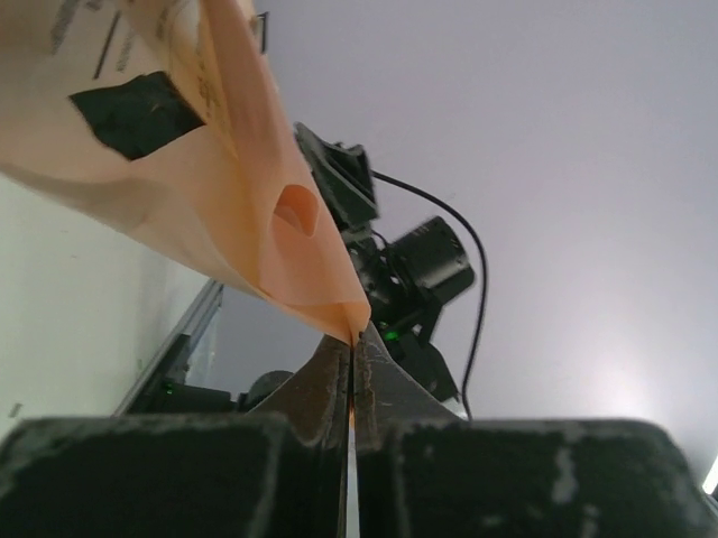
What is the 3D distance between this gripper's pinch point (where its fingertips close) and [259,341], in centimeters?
63.0

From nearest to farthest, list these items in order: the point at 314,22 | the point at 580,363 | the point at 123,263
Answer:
the point at 123,263 → the point at 314,22 → the point at 580,363

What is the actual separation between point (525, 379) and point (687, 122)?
1.462ft

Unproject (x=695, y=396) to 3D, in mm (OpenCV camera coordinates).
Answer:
(585, 222, 832)

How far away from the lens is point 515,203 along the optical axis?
0.690 meters

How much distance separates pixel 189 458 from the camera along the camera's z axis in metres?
0.032

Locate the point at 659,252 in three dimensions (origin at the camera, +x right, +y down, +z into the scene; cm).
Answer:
(45.8, -2.5, 73.2)

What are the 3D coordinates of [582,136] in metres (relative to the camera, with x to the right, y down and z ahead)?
(0.308, -0.183, 0.662)

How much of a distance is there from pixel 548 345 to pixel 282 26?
0.610 m

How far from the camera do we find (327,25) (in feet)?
1.954

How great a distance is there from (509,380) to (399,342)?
0.474m

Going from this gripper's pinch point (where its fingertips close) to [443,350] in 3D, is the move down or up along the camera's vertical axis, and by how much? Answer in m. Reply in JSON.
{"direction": "down", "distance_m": 0.110}

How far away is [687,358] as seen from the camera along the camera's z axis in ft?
2.636

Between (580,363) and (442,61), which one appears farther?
(580,363)

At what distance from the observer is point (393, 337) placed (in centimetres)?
39.5

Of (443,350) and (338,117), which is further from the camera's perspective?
(443,350)

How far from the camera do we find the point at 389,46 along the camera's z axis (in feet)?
1.997

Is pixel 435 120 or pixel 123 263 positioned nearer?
pixel 123 263

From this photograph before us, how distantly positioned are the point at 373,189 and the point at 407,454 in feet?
1.086

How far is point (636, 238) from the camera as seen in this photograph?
720mm

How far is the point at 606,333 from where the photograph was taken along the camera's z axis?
30.50 inches

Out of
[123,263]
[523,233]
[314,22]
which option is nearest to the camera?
[123,263]

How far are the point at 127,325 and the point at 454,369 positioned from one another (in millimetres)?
556

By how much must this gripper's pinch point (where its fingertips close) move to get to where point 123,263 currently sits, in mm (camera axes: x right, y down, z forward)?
(-148, -22, 157)

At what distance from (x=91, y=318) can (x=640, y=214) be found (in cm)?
72.3

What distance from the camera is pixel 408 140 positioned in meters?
0.651

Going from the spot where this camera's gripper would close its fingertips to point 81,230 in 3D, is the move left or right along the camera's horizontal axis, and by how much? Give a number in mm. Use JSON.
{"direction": "left", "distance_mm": 137}
